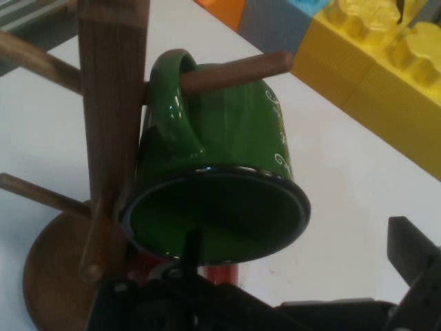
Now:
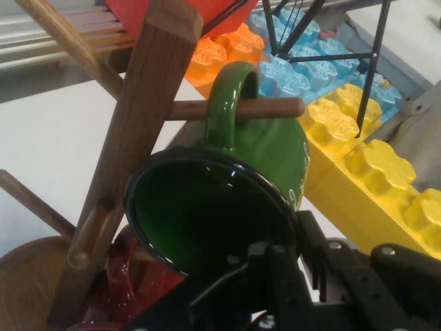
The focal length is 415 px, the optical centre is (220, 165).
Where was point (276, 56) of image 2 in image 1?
out of view
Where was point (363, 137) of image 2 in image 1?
[406, 21]
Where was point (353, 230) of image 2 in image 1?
[403, 127]
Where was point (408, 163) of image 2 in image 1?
out of view
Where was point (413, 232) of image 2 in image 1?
out of view
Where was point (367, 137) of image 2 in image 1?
[412, 19]
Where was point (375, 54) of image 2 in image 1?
out of view
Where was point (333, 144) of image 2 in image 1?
[372, 37]
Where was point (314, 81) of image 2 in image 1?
out of view
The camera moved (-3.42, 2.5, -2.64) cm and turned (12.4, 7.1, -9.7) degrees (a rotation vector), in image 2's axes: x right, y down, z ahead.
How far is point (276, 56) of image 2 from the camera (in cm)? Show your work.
Match in image 1: out of view, so can't triangulate
Estimated depth ≈ 101.9 cm
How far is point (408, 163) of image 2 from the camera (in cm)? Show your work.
Match in image 1: out of view, so can't triangulate
Estimated depth ≈ 92.7 cm
